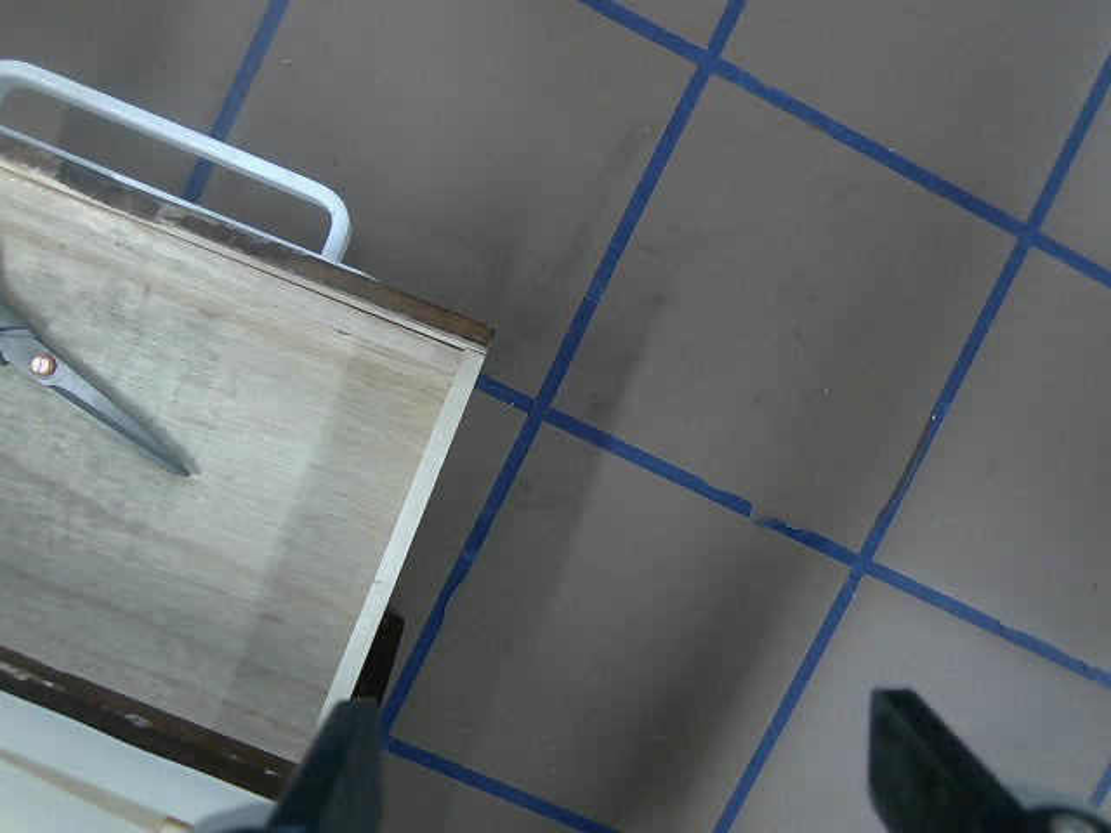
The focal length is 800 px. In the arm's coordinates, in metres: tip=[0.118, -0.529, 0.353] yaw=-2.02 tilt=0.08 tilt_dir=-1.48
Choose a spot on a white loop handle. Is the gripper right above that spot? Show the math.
White loop handle: at (18, 77)
Where the gripper would land: (541, 480)
Offset right in the picture ≈ -0.226 m
Offset up in the picture ≈ 0.200 m
Picture right, in the arm's axes = (cos(yaw), sin(yaw)) = (cos(-2.02), sin(-2.02)) = (-0.434, -0.901)
Picture up, in the arm's axes = (-sin(yaw), cos(yaw)) = (0.901, -0.434)
Move = offset right · picture right + offset up · picture up = -0.226 · (-0.434, -0.901) + 0.200 · (0.901, -0.434) = (0.278, 0.117) m
New position = tip + move = (0.118, -0.529) + (0.278, 0.117) = (0.396, -0.412) m
Length of the move = √(0.278² + 0.117²) = 0.302 m
Lined up (within 0.02 m)? 0.302 ≥ 0.02, so no
